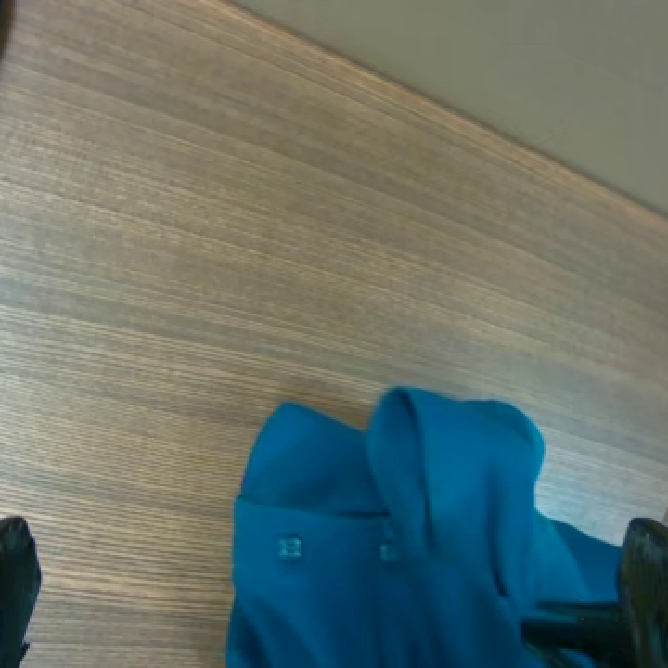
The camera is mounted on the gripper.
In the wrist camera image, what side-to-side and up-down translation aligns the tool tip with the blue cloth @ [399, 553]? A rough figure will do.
4 cm right, 20 cm down
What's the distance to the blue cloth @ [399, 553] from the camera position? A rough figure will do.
35 cm
